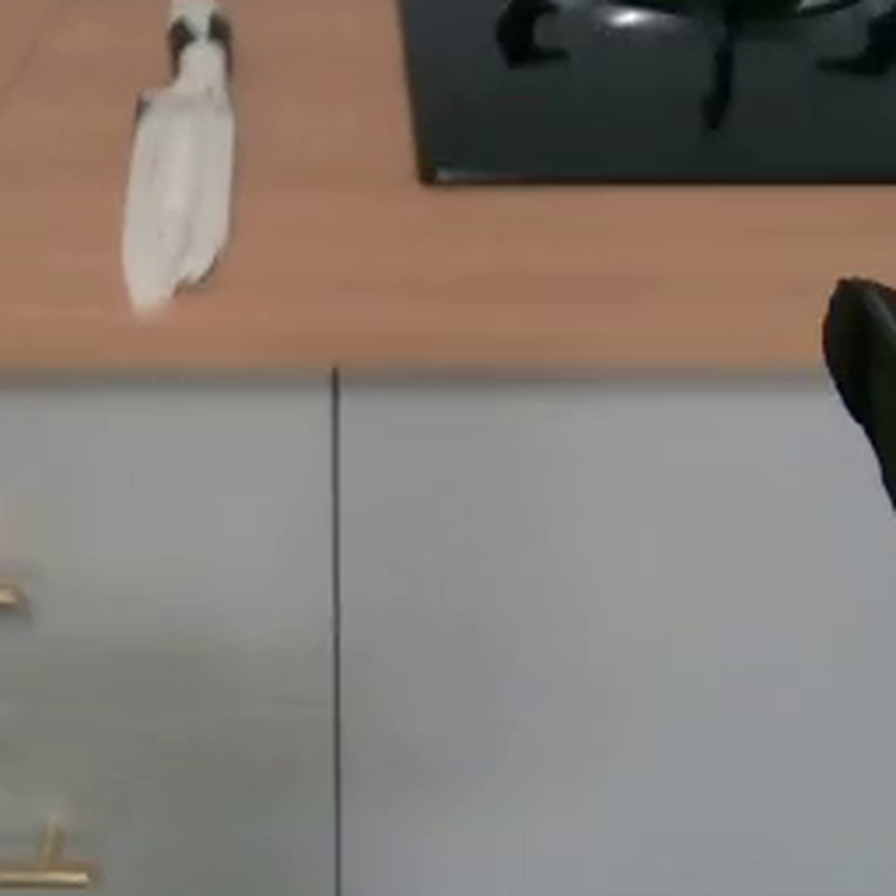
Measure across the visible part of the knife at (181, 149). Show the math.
Physical size ≈ 4.6 cm
Edge pixels: (131, 146), (236, 153)
Size in pixels = √((236 - 131)² + (153 - 146)²) = 105 px
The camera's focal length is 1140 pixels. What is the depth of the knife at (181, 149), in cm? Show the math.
Distance from the camera = focal length × physical size / size in pixels = 1140 × 4.6 / 105 = 49.9 cm
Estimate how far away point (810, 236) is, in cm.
43.8
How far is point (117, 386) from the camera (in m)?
0.416
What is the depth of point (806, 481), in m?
0.449
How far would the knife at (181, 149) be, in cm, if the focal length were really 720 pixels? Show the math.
Distance from the camera = focal length × physical size / size in pixels = 720 × 4.6 / 105 = 31.5 cm
